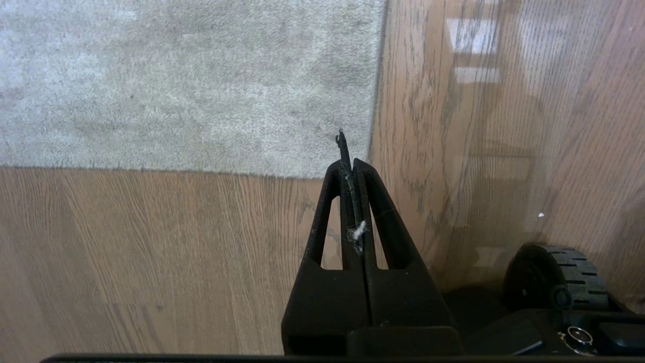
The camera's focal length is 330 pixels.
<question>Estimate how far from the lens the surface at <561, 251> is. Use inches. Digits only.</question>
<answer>18.4</answer>
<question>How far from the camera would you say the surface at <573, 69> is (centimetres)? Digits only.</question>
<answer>42.9</answer>
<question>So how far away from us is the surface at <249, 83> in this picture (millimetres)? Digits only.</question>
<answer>438</answer>
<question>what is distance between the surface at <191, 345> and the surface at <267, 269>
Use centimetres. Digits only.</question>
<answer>27.0</answer>
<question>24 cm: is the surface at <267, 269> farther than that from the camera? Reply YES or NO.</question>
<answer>YES</answer>
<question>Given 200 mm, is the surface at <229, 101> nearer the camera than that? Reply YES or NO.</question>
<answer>NO</answer>
